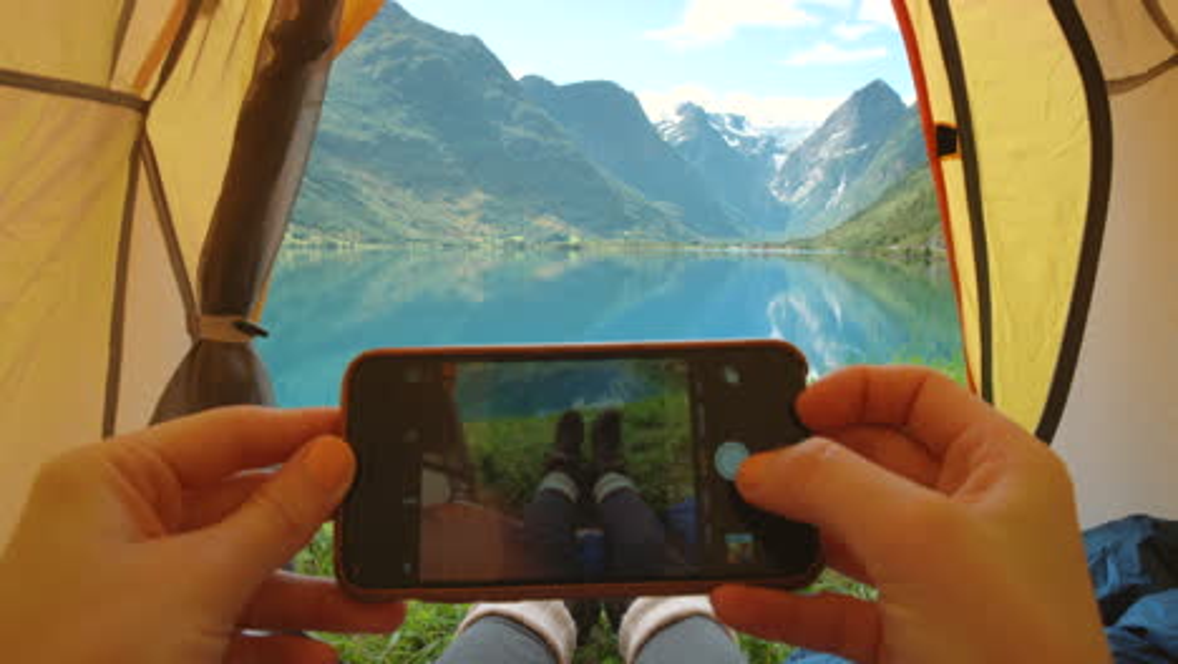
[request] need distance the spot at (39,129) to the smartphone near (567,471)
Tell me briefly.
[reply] Around 29.0 cm.
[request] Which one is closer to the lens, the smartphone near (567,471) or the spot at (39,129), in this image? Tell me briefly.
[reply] The smartphone near (567,471), I think.
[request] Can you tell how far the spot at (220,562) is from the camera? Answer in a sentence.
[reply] It's 17.5 cm away.
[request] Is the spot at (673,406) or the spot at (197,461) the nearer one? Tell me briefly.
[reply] Closer: the spot at (197,461)
